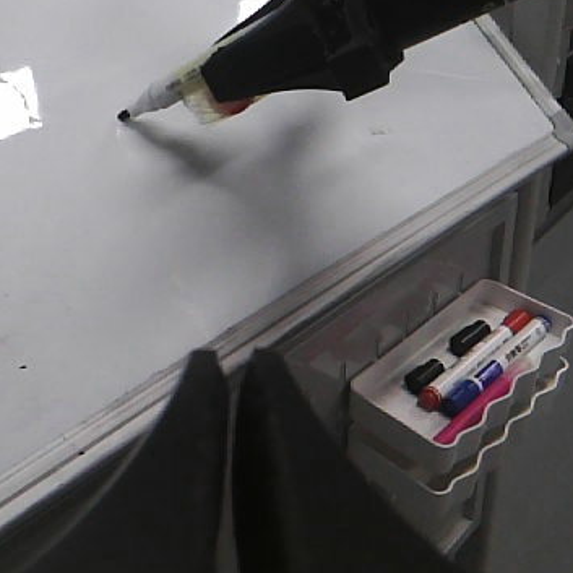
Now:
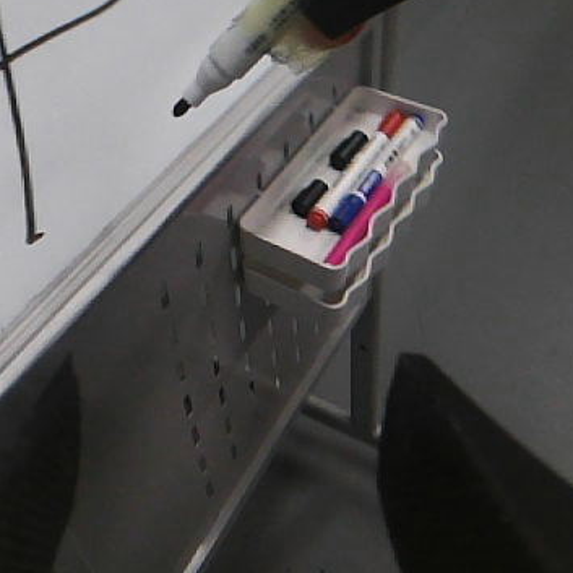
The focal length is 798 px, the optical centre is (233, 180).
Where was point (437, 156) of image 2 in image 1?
[563, 365]
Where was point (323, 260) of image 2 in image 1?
[432, 437]
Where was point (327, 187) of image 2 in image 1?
[443, 368]
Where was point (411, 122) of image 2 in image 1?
[538, 322]
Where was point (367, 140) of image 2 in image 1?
[490, 331]
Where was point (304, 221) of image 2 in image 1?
[416, 398]
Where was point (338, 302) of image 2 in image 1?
[443, 489]
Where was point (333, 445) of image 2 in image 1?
out of view
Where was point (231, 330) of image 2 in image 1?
hidden
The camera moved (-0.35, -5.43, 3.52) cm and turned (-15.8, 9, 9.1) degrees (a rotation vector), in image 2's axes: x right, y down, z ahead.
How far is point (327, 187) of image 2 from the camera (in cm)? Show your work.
In image 1: (443, 368)
Lens distortion: small
With the camera's turn undone = (443, 368) rotated by (15.8, -9, -9.1) degrees = (319, 119)
Shift in y = 119 - 187 = -68 px
Pixels from centre = 119 - 180 = -61 px
Depth = (focal length × move down - pixels from centre × move ahead) / shift = (798 × (-5.43) - (-61) × 3.52) / (-68) = (-4333.14 - (-214.72)) / (-68) = -4118.42 / (-68) = 60.6 cm
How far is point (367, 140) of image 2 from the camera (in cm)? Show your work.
In image 1: (490, 331)
Lens distortion: small
With the camera's turn undone = (490, 331) rotated by (15.8, -9, -9.1) degrees = (358, 77)
Shift in y = 77 - 140 = -63 px
Pixels from centre = 77 - 180 = -103 px
Depth = (focal length × move down - pixels from centre × move ahead) / shift = (798 × (-5.43) - (-103) × 3.52) / (-63) = (-4333.14 - (-362.56)) / (-63) = -3970.58 / (-63) = 63.0 cm
